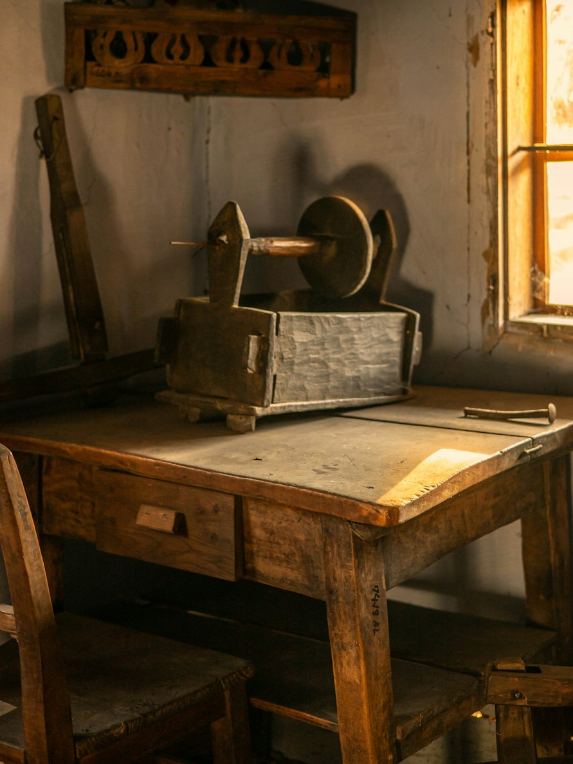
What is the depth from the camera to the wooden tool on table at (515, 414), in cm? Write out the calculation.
Edges: (463, 413), (556, 413)
Real span across the line of sight ~ 20.4 cm
Span in pixels = 556 - 463 = 93 px
Focal length ~ 1030 px
Depth = focal length * real span / span in pixels = 1030 * 20.4 / 93 = 225.9 cm
